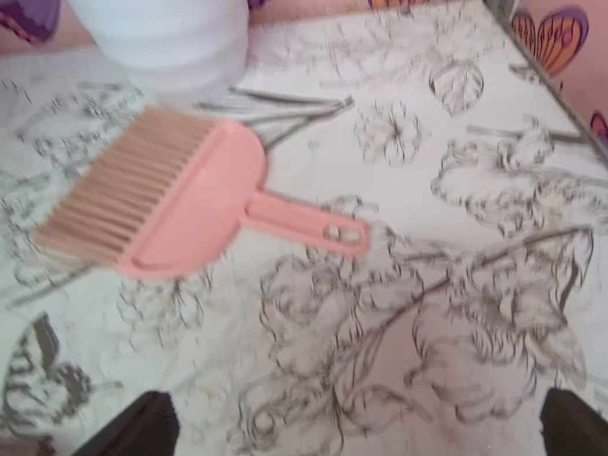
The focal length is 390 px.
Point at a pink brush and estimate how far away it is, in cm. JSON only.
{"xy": [162, 202], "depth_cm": 24.5}
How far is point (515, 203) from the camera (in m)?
0.256
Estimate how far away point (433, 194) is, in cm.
26.0
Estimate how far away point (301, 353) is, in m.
0.202
